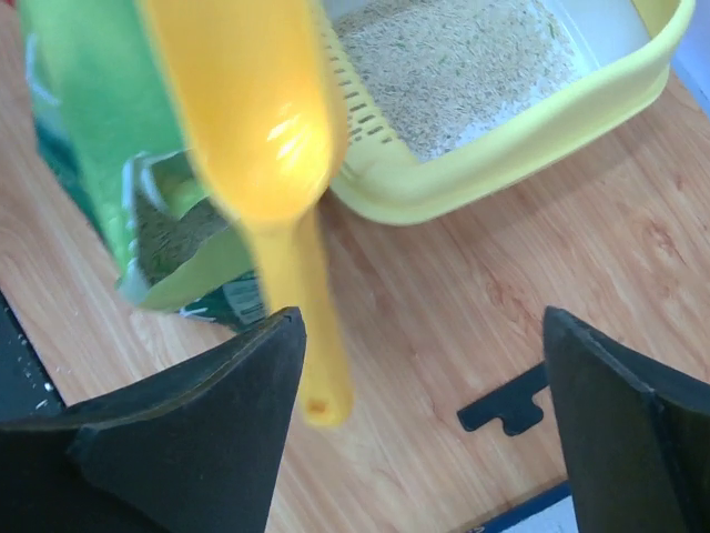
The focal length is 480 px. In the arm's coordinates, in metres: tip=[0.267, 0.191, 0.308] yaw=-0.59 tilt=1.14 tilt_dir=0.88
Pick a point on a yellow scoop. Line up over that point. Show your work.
Yellow scoop: at (239, 47)
Spot straight below the gripper: (352, 362)
Gap right in the picture ≈ -0.056 m
Gap up in the picture ≈ 0.085 m
Picture right, in the arm's axes = (cos(yaw), sin(yaw)) = (cos(-0.59), sin(-0.59)) = (0.831, -0.556)
Picture up, in the arm's axes = (-sin(yaw), cos(yaw)) = (0.556, 0.831)
Move = gap right * picture right + gap up * picture up = -0.056 * (0.831, -0.556) + 0.085 * (0.556, 0.831) = (0.001, 0.102) m
Goal = tip + move = (0.267, 0.191) + (0.001, 0.102) = (0.268, 0.293) m
Distance to move = sqrt(0.001^2 + 0.102^2) = 0.102 m
Lined up to begin with (within 0.02 m)? 0.102 >= 0.02, so no
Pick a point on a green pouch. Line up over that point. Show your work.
Green pouch: at (111, 149)
Spot straight below the gripper: (352, 362)
Gap right in the picture ≈ -0.126 m
Gap up in the picture ≈ 0.085 m
Picture right, in the arm's axes = (cos(yaw), sin(yaw)) = (cos(-0.59), sin(-0.59)) = (0.831, -0.556)
Picture up, in the arm's axes = (-sin(yaw), cos(yaw)) = (0.556, 0.831)
Move = gap right * picture right + gap up * picture up = -0.126 * (0.831, -0.556) + 0.085 * (0.556, 0.831) = (-0.057, 0.141) m
Goal = tip + move = (0.267, 0.191) + (-0.057, 0.141) = (0.210, 0.332) m
Distance to move = sqrt((-0.057)^2 + 0.141^2) = 0.152 m
Lined up to begin with (within 0.02 m)? 0.152 >= 0.02, so no
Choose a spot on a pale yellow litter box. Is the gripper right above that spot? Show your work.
Pale yellow litter box: at (396, 188)
Spot straight below the gripper: (352, 362)
Gap right in the picture ≈ 0.024 m
Gap up in the picture ≈ 0.127 m
Picture right, in the arm's axes = (cos(yaw), sin(yaw)) = (cos(-0.59), sin(-0.59)) = (0.831, -0.556)
Picture up, in the arm's axes = (-sin(yaw), cos(yaw)) = (0.556, 0.831)
Move = gap right * picture right + gap up * picture up = 0.024 * (0.831, -0.556) + 0.127 * (0.556, 0.831) = (0.091, 0.092) m
Goal = tip + move = (0.267, 0.191) + (0.091, 0.092) = (0.358, 0.283) m
Distance to move = sqrt(0.091^2 + 0.092^2) = 0.129 m
Lined up (within 0.02 m)? 0.129 >= 0.02, so no
